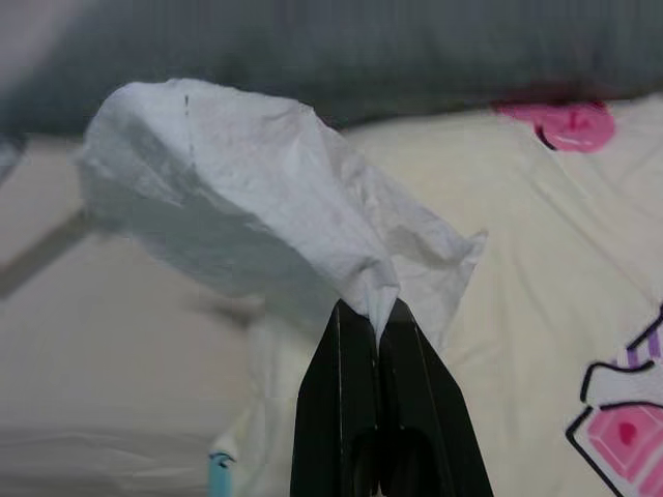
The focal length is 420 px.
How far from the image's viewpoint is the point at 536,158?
24.6 cm

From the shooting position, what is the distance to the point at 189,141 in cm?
9.7

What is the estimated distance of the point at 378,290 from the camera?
9.1 cm

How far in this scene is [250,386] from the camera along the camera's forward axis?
23.9 cm

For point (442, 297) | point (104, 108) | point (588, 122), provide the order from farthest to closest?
1. point (588, 122)
2. point (442, 297)
3. point (104, 108)

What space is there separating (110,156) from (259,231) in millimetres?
50

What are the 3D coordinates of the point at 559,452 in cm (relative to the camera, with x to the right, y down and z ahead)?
(9.7, 8.9, 17.7)

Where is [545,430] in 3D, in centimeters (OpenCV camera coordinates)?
(9.2, 8.1, 18.0)

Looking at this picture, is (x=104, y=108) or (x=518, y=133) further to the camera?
(x=518, y=133)

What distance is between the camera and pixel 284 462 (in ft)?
0.608

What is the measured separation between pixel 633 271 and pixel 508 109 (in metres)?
0.125

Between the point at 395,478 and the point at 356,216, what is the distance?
55 mm

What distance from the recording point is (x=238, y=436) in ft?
0.709

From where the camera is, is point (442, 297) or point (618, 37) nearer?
point (442, 297)

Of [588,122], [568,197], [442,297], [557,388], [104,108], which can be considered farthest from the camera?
[588,122]

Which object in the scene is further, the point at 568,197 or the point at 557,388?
the point at 568,197

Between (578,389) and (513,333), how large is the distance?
0.035m

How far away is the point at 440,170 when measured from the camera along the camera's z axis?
24.1 centimetres

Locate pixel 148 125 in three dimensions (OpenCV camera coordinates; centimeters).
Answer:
(-4.3, -2.7, 9.8)

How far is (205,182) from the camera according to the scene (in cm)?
9.5

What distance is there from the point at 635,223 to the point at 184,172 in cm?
22.6

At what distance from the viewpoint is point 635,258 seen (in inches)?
8.16

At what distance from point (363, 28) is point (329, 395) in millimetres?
228
